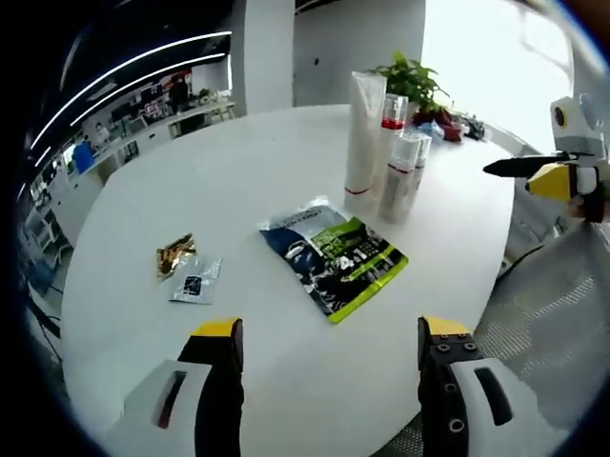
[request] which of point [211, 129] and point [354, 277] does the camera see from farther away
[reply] Point [211, 129]
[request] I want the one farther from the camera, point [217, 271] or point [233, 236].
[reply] Point [233, 236]
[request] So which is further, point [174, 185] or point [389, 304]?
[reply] Point [174, 185]
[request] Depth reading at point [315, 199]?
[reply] 0.306 m
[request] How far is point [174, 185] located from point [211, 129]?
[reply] 0.546 m
